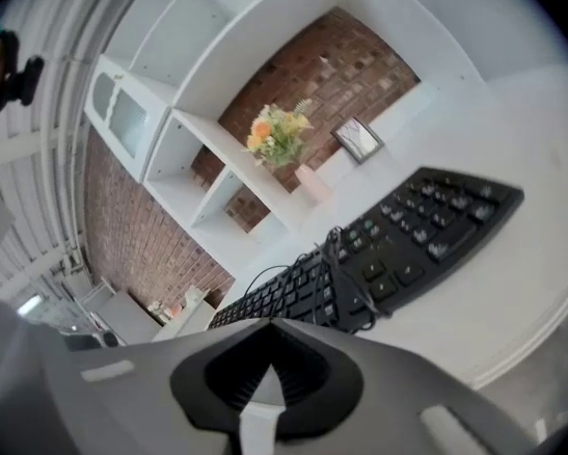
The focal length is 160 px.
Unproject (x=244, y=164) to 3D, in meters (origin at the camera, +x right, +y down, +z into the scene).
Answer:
(-0.108, -0.178, 0.422)

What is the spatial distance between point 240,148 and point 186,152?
21.6 cm

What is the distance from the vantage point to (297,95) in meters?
0.514

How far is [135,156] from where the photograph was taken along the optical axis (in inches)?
14.72

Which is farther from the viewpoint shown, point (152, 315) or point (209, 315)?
point (152, 315)

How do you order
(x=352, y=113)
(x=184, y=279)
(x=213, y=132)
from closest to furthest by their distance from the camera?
(x=213, y=132), (x=352, y=113), (x=184, y=279)

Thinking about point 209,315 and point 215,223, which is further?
point 209,315

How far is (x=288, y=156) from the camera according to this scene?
39.8 cm

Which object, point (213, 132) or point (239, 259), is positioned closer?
point (213, 132)

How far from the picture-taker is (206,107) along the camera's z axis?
1.387 ft

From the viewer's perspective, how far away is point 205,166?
0.678m

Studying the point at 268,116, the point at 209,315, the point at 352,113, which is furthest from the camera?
the point at 209,315

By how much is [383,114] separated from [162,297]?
6.859 feet

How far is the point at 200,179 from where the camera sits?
706 millimetres

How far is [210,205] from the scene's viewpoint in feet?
1.531

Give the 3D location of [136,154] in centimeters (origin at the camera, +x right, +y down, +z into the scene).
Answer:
(-47.1, -25.1, 37.0)

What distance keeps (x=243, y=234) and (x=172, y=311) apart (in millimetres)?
1290

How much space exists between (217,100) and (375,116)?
56.7cm

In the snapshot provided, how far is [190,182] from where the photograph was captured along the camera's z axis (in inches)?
23.67

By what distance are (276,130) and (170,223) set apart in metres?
0.898

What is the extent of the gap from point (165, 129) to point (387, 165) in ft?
1.888

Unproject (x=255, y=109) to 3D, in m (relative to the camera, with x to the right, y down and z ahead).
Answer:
(-0.105, -0.476, 0.555)

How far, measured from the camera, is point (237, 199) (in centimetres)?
72.0
